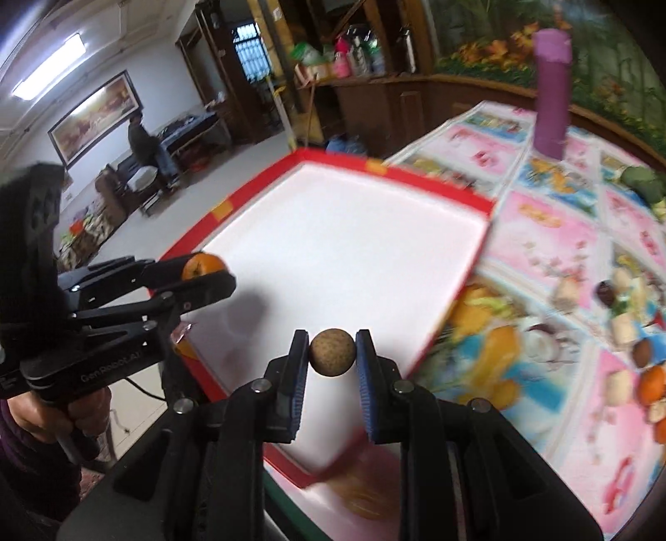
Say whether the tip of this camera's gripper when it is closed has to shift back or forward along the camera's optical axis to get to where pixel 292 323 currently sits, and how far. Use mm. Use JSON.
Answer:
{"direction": "forward", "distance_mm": 54}

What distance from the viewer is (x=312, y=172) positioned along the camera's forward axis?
1.046 ft

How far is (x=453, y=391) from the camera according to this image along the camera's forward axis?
0.13 meters

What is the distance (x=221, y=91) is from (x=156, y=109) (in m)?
1.32

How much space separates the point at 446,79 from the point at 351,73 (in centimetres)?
67.5

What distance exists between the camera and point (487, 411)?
0.06 m

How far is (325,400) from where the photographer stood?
143 millimetres

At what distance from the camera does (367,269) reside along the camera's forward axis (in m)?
0.20

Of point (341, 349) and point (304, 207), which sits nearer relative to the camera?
point (341, 349)

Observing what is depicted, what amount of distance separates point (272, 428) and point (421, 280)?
0.495ft

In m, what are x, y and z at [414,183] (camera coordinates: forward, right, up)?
(0.230, 0.082, 0.089)

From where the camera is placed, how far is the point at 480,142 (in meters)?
0.32

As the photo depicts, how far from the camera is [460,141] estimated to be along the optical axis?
1.063 feet

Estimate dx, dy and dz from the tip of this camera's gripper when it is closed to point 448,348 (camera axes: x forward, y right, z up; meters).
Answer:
(0.021, 0.077, -0.012)

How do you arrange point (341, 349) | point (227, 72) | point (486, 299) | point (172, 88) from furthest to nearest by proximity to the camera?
point (172, 88)
point (227, 72)
point (486, 299)
point (341, 349)

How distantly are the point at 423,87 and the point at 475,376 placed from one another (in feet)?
4.83

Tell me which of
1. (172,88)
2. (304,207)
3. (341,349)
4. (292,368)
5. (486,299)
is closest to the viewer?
(292,368)

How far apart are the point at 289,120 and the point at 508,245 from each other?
2.29 meters

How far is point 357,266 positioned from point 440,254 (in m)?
0.07

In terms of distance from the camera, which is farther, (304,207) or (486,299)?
(304,207)

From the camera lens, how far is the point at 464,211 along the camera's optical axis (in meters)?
0.20

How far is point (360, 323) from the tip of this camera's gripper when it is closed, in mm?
47

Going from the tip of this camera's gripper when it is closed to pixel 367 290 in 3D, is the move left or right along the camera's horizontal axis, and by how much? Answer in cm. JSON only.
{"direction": "right", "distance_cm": 2.7}

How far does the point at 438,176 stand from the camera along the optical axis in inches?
10.88

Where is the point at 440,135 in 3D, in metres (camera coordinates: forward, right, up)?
(0.339, 0.176, 0.221)

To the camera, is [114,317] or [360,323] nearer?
[114,317]

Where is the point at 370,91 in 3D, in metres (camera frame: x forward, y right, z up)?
(1.168, 0.229, 1.035)
